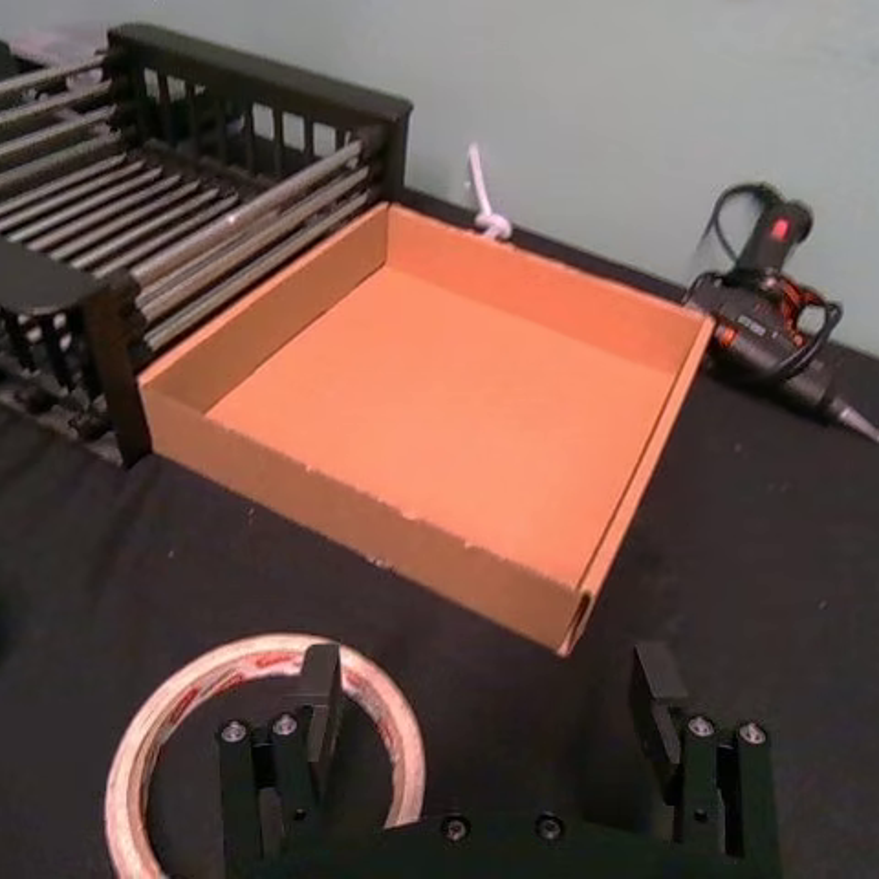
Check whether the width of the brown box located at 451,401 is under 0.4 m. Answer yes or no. yes
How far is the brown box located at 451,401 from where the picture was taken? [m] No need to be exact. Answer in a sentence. The brown box located at 451,401 sits 0.36 m from the camera.
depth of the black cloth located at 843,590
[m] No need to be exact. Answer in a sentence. From where the picture was taken, the black cloth located at 843,590 is about 0.30 m away.
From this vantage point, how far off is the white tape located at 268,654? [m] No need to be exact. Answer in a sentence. From the viewpoint of this photo, the white tape located at 268,654 is 0.25 m away.
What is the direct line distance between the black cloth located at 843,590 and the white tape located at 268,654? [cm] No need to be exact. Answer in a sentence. The actual distance between the black cloth located at 843,590 and the white tape located at 268,654 is close to 23 cm.
